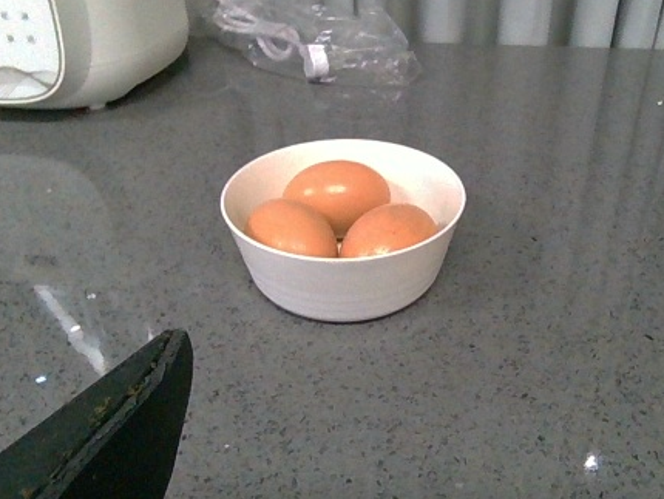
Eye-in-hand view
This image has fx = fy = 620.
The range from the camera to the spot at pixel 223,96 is fifty-six centimetres.
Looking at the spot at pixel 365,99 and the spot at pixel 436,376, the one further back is the spot at pixel 365,99.
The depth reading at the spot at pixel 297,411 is twenty-five centimetres.
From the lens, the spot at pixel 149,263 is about thirty-five centimetres away.
